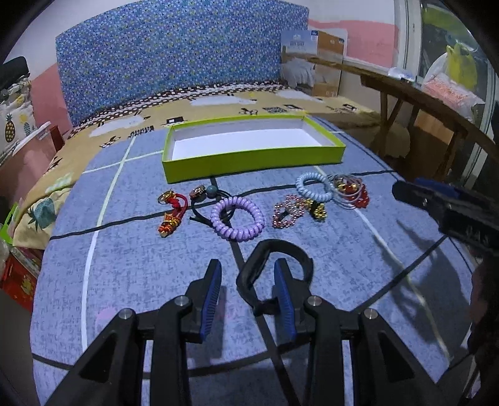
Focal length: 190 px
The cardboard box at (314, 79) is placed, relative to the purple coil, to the right in this shot.
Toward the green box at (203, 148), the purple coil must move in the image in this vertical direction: up.
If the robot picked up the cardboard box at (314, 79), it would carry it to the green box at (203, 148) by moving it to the left in the frame.
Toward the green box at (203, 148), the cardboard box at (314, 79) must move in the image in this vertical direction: down.
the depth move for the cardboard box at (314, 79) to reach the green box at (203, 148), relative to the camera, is closer
